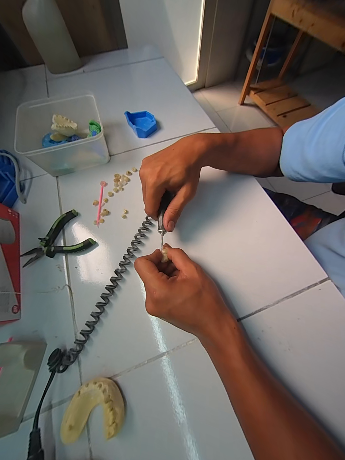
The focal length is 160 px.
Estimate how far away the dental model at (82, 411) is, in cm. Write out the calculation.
Edges: (106, 377), (107, 439)
True span ≈ 7.5 cm
Apparent span = √((107 - 106)² + (439 - 377)²) = 62 px
Depth = focal length · true span / apparent span = 160 · 7.5 / 62 = 19.4 cm
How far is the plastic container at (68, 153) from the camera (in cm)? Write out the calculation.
Edges: (14, 139), (105, 139)
True span ≈ 20.6 cm
Apparent span = 105 - 14 = 91 px
Depth = focal length · true span / apparent span = 160 · 20.6 / 91 = 36.2 cm
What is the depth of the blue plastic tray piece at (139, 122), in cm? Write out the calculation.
Edges: (128, 124), (157, 124)
True span ≈ 7.5 cm
Apparent span = 157 - 128 = 29 px
Depth = focal length · true span / apparent span = 160 · 7.5 / 29 = 41.4 cm
